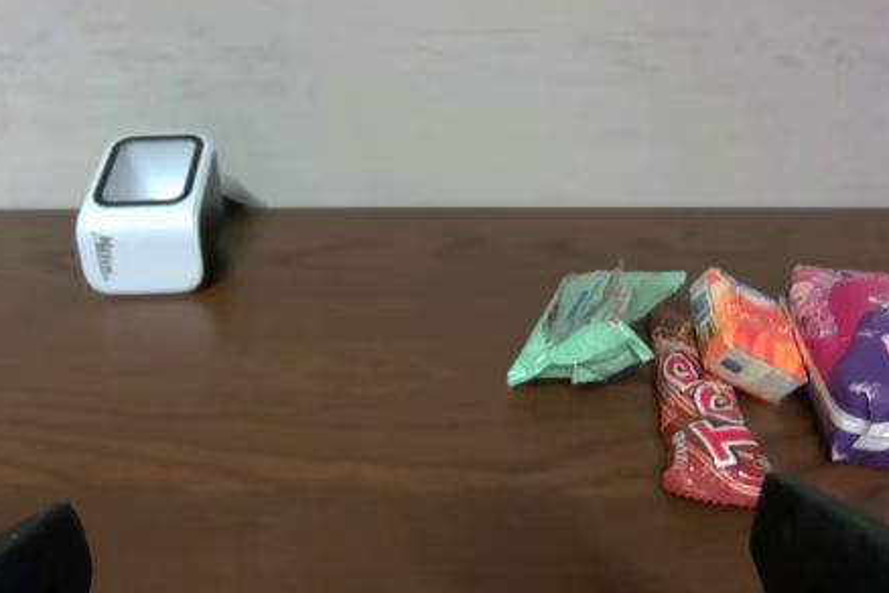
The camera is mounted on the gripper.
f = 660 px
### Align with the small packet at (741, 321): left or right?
right

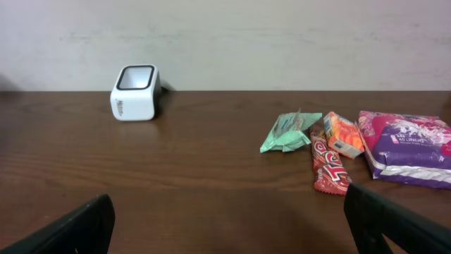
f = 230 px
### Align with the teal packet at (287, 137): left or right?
right

